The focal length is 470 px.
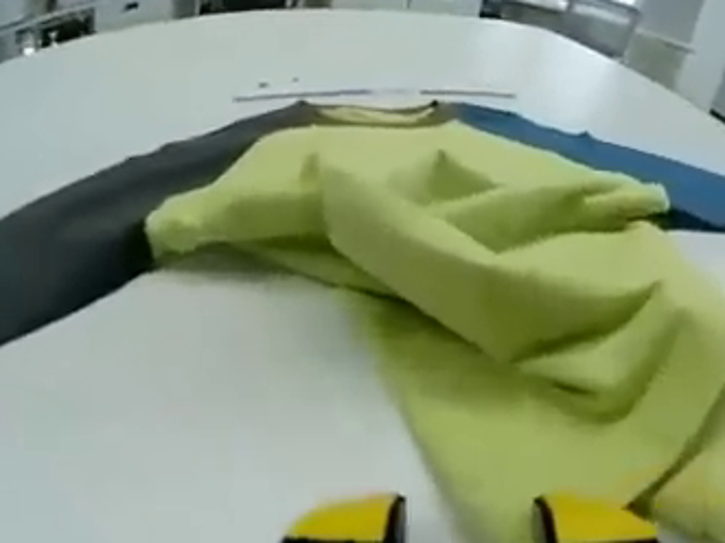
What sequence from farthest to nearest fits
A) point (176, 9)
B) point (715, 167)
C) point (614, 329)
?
1. point (176, 9)
2. point (715, 167)
3. point (614, 329)

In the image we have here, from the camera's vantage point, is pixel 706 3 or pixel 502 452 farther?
pixel 706 3

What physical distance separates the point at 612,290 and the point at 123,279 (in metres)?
0.21

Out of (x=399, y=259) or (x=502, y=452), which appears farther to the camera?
(x=399, y=259)

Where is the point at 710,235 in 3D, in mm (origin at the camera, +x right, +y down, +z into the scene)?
(251, -32, 267)

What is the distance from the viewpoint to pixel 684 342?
136 millimetres

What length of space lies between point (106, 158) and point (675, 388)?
1.233ft

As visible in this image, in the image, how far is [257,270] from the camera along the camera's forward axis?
211 mm

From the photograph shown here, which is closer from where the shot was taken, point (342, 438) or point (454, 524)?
point (454, 524)

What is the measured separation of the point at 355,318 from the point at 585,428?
0.323 ft

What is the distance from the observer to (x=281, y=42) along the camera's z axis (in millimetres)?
592

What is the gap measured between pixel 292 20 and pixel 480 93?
1.577 ft

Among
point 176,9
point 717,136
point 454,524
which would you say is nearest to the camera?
point 454,524

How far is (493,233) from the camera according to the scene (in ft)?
0.74

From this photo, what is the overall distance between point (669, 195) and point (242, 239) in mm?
314

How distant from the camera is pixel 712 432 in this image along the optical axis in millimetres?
138

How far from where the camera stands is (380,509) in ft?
0.33

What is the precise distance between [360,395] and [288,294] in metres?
0.06

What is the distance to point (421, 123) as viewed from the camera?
0.35m

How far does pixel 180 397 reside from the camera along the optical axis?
0.510 feet

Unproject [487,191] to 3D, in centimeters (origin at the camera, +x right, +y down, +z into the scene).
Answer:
(6.3, -4.2, 22.9)

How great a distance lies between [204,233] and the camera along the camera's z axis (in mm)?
206

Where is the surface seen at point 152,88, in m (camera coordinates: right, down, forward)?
(-0.235, -0.195, 0.435)
